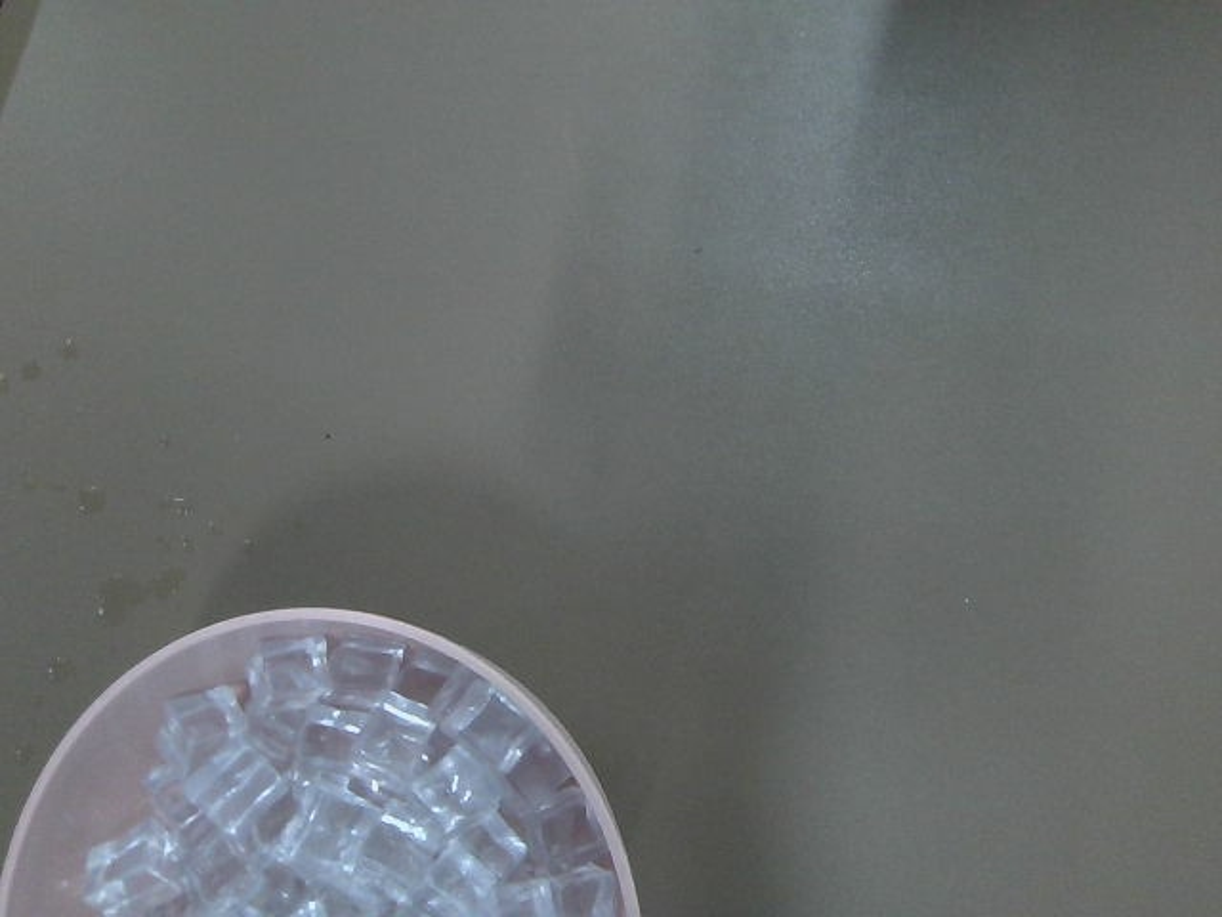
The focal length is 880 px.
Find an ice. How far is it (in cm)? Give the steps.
Location: (363, 663)
Opposite edges: (329, 669), (397, 678)
Size in the image = √((397 - 329)² + (678 - 669)²) = 69 px
Actual size ≈ 2.4 cm
Distance = focal length · actual size / size in the image = 880 · 2.4 / 69 = 30.6 cm
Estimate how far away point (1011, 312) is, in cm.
34.1
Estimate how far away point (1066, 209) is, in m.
0.343
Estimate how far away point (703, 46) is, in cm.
37.3
